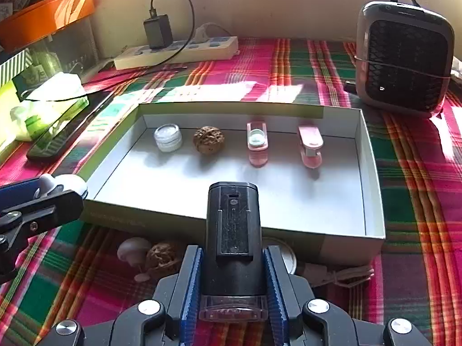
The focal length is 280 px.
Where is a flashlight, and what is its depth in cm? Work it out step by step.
Location: (232, 269)
Edges: (204, 252), (261, 252)
Span in pixels = 261 - 204 = 57 px
True span ≈ 2.3 cm
Depth = focal length * true span / span in pixels = 280 * 2.3 / 57 = 11.3 cm
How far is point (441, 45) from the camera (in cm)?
20.1
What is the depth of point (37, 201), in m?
0.126
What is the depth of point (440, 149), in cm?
23.9
